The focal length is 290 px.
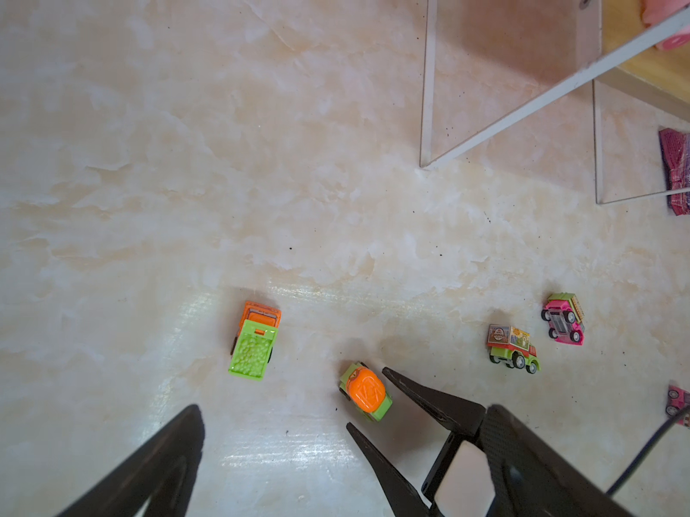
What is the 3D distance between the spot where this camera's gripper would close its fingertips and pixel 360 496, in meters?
0.223

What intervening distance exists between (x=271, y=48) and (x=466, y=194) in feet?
0.784

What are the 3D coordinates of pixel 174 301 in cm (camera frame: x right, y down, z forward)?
(-13.0, 3.0, 22.1)

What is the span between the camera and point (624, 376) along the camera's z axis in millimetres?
393

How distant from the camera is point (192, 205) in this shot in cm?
22.9

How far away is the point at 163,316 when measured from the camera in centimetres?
21.8

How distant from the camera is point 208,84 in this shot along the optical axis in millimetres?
238

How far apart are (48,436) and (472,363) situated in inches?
13.82

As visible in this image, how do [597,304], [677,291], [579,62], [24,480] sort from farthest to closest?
[677,291] > [597,304] > [24,480] > [579,62]

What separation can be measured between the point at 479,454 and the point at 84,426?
26.6 centimetres

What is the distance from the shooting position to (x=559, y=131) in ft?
1.252

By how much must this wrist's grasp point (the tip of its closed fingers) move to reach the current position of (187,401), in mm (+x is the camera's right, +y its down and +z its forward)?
(-118, 52, 125)

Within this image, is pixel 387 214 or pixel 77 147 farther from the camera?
pixel 387 214

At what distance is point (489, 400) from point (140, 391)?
12.78 inches

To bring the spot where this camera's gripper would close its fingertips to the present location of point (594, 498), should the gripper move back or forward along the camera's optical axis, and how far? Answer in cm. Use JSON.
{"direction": "back", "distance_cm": 3.5}

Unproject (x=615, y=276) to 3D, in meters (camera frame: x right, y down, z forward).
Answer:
(0.374, 0.024, 0.401)

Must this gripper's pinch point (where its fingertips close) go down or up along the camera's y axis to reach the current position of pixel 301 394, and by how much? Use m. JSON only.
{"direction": "down", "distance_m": 0.059}

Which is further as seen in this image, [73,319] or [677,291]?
[677,291]

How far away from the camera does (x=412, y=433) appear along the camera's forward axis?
0.282 meters

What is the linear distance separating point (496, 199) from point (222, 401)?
1.110ft

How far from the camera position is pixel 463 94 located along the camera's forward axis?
330 mm

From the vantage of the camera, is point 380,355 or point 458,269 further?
point 458,269

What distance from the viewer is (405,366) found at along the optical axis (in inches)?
11.17

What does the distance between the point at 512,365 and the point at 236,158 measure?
342 mm

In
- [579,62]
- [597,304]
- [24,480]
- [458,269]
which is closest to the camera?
[579,62]

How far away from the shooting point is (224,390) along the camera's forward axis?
229mm

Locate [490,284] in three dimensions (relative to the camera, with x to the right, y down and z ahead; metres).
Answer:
(0.164, 0.027, 0.326)
